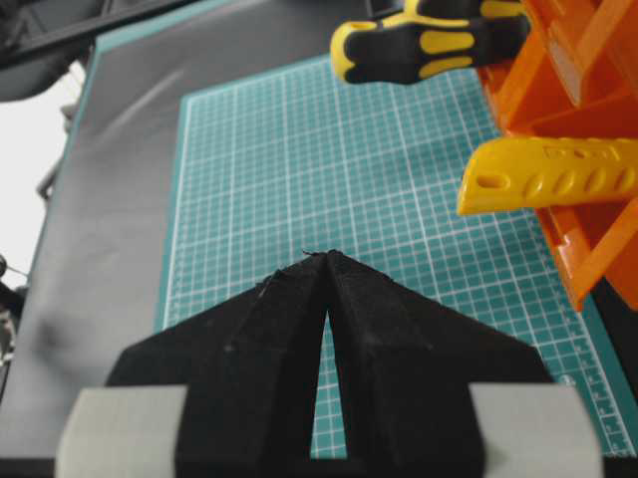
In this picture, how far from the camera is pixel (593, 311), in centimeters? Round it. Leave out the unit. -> 37
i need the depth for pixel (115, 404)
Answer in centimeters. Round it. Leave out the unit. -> 7
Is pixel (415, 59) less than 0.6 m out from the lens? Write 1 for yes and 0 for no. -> 1
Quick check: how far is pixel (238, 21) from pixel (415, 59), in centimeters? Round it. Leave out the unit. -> 44
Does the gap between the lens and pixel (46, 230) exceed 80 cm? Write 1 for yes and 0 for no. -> 0
